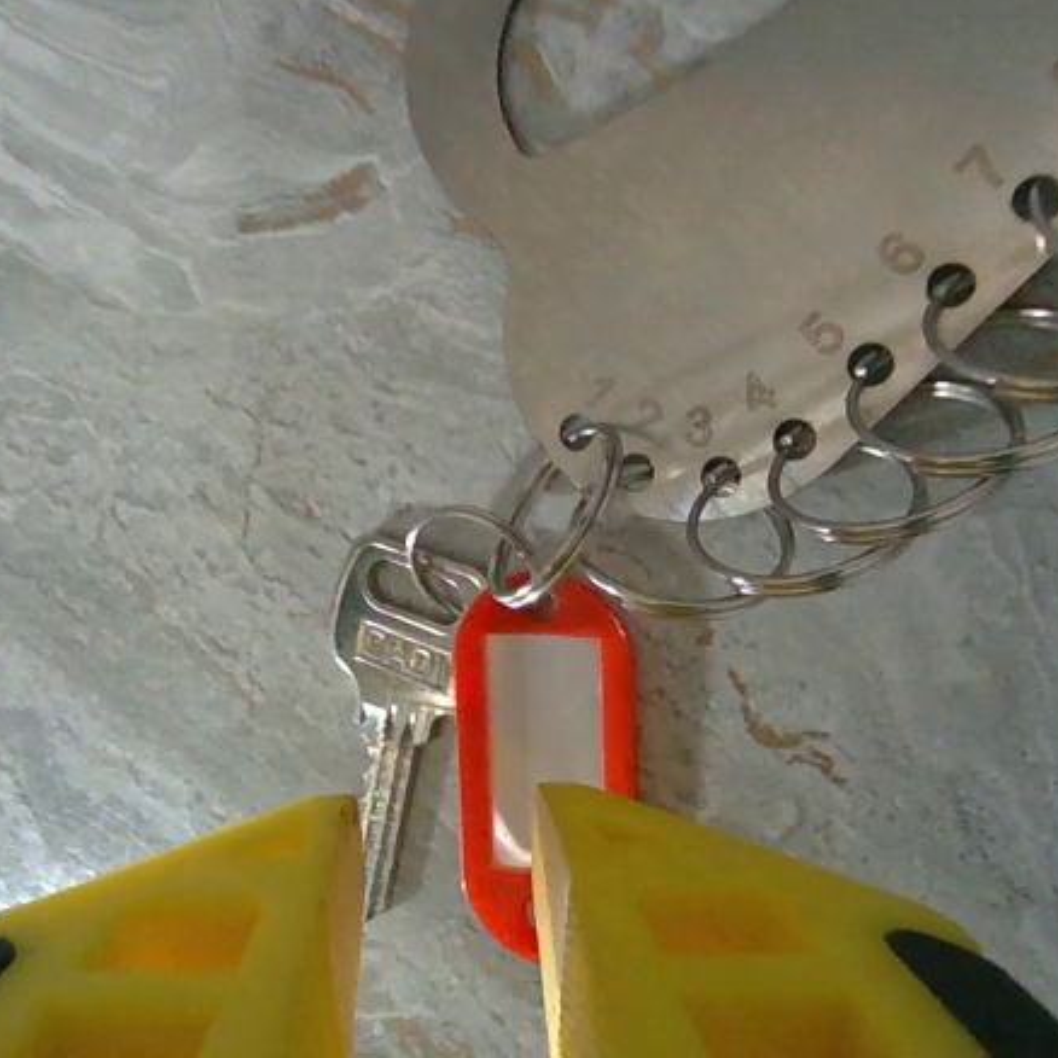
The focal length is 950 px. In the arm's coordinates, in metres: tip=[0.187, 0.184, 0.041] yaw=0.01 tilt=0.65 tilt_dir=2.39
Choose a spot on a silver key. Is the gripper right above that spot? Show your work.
Silver key: pixel (394, 672)
Going straight down, the gripper lands at: (548, 764)
Gap right in the picture ≈ -0.022 m
Gap up in the picture ≈ 0.009 m
Picture right, in the arm's axes = (cos(yaw), sin(yaw)) = (cos(0.01), sin(0.01)) = (1.000, 0.010)
Picture up, in the arm's axes = (-sin(yaw), cos(yaw)) = (-0.010, 1.000)
Move = gap right × picture right + gap up × picture up = -0.022 × (1.000, 0.010) + 0.009 × (-0.010, 1.000) = (-0.022, 0.009) m
Target = tip + move = (0.187, 0.184) + (-0.022, 0.009) = (0.165, 0.193) m
Distance to move = √((-0.022)² + 0.009²) = 0.024 m
Lined up (within 0.02 m)? 0.024 ≥ 0.02, so no
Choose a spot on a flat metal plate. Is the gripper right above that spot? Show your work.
Flat metal plate: pixel (798, 165)
Going straight down, the gripper lands at: (548, 764)
Gap right in the picture ≈ 0.031 m
Gap up in the picture ≈ 0.068 m
Picture right, in the arm's axes = (cos(yaw), sin(yaw)) = (cos(0.01), sin(0.01)) = (1.000, 0.010)
Picture up, in the arm's axes = (-sin(yaw), cos(yaw)) = (-0.010, 1.000)
Move = gap right × picture right + gap up × picture up = 0.031 × (1.000, 0.010) + 0.068 × (-0.010, 1.000) = (0.030, 0.068) m
Target = tip + move = (0.187, 0.184) + (0.030, 0.068) = (0.217, 0.252) m
Distance to move = √(0.030² + 0.068²) = 0.074 m
Lined up (within 0.02 m)? 0.074 ≥ 0.02, so no
